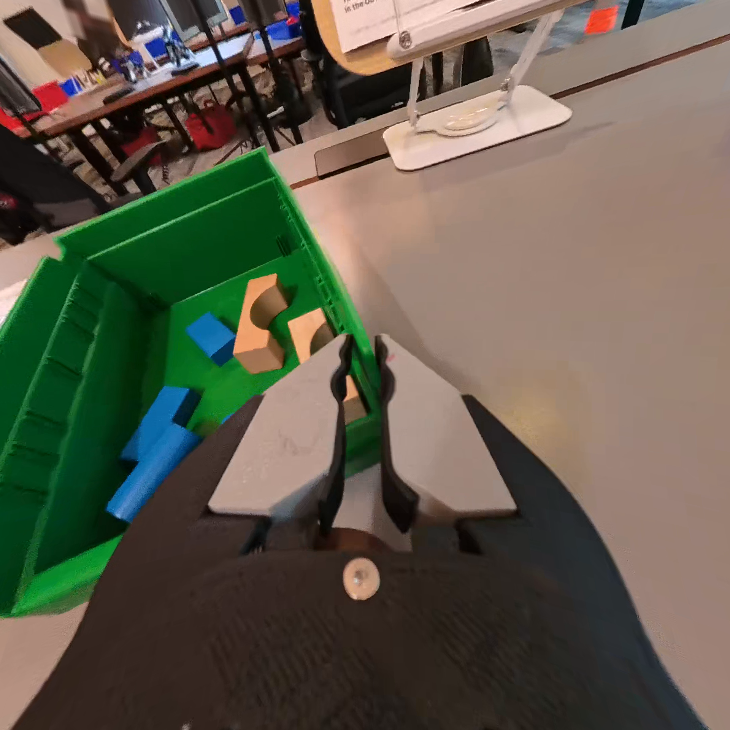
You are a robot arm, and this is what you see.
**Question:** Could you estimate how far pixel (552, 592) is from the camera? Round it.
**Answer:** about 5 centimetres

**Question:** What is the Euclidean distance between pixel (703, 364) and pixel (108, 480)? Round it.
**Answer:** about 39 centimetres

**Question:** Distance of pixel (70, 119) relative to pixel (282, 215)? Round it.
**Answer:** about 241 centimetres

